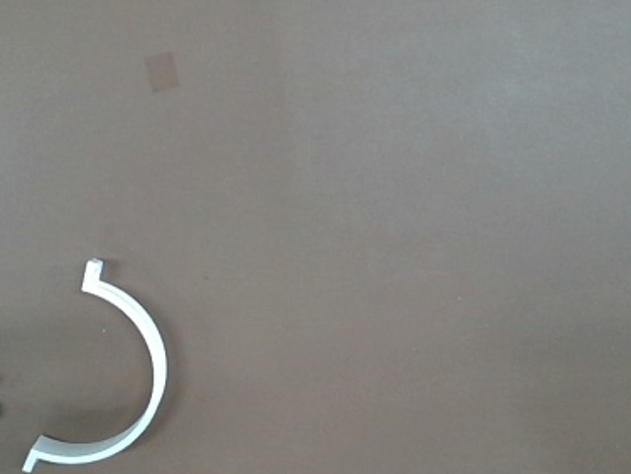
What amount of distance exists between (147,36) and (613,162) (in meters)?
0.400

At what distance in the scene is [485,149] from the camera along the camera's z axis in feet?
1.844

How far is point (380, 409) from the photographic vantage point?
0.572m

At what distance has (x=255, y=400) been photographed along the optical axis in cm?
56.2

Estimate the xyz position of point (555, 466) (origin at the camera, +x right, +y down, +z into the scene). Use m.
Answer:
(0.211, 0.203, 0.589)

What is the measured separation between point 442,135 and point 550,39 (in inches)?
4.57

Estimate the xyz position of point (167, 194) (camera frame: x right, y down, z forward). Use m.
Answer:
(-0.124, -0.035, 0.543)

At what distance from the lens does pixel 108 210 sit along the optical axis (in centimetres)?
53.9

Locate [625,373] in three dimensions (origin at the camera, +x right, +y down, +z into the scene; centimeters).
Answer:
(26.7, 11.9, 58.7)

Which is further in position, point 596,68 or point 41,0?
point 596,68

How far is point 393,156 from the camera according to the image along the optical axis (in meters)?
0.556

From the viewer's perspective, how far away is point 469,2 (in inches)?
21.74

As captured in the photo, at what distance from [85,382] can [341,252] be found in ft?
0.817

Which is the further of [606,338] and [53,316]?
[606,338]

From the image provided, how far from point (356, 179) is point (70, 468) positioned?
0.356 m

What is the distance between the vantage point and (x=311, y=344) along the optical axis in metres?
0.563

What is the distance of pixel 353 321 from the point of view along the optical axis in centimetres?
56.4

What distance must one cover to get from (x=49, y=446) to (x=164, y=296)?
0.547ft

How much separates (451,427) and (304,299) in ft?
0.565

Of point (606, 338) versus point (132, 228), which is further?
point (606, 338)

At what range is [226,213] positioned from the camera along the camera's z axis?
1.798ft
